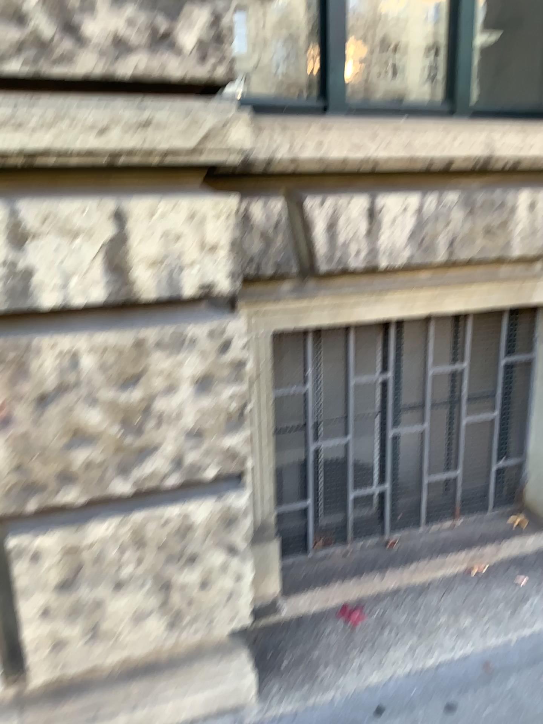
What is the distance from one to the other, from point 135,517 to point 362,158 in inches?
50.2

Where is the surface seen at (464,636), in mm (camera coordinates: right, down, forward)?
(695, 1014, 2158)

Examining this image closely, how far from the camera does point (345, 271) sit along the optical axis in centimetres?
204

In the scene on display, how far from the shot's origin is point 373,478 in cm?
253

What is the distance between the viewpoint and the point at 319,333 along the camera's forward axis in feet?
7.31

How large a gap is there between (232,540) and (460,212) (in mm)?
1340

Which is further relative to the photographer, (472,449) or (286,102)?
(472,449)

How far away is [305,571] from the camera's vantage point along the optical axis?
2.39 m

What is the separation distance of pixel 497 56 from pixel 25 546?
3162 millimetres

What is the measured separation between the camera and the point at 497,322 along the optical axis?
252 centimetres

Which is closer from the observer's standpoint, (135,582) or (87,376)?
(87,376)

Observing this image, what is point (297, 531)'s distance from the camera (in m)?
2.43

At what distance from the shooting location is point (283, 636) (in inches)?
84.6

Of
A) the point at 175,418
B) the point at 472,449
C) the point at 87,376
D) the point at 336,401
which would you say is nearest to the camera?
the point at 87,376

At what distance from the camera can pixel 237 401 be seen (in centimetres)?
166

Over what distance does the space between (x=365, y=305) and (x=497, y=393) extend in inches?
34.9

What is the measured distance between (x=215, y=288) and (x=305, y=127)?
0.62 meters

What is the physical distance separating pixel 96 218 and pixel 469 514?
2159 millimetres

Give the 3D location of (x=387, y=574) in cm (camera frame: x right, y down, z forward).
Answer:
(47, 88, 241)

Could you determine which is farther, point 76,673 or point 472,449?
point 472,449

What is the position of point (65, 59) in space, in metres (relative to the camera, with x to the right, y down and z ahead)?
(-0.45, -0.64, 1.31)

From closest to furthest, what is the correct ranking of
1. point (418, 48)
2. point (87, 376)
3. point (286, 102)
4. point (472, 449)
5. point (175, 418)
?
point (87, 376) → point (175, 418) → point (286, 102) → point (472, 449) → point (418, 48)

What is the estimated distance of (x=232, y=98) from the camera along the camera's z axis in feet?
6.33
